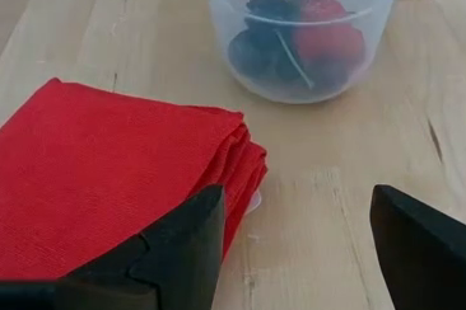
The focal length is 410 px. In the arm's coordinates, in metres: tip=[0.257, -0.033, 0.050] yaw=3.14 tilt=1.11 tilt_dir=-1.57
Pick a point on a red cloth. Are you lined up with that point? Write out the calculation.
Red cloth: at (99, 156)
Where the gripper would land if lowered straight down: (292, 297)
Error right in the image: about -0.073 m
Error up in the image: about 0.040 m
Image right, in the arm's axes = (cos(yaw), sin(yaw)) = (cos(3.14), sin(3.14)) = (-1.000, 0.002)
Image up, in the arm's axes = (-sin(yaw), cos(yaw)) = (-0.002, -1.000)
Move = error right * image right + error up * image up = -0.073 * (-1.000, 0.002) + 0.040 * (-0.002, -1.000) = (0.073, -0.040) m
New position = tip + move = (0.257, -0.033) + (0.073, -0.040) = (0.330, -0.073) m
Length of the move = sqrt(0.073^2 + (-0.040)^2) = 0.083 m
Lined up (within 0.02 m)? 0.083 >= 0.02, so no
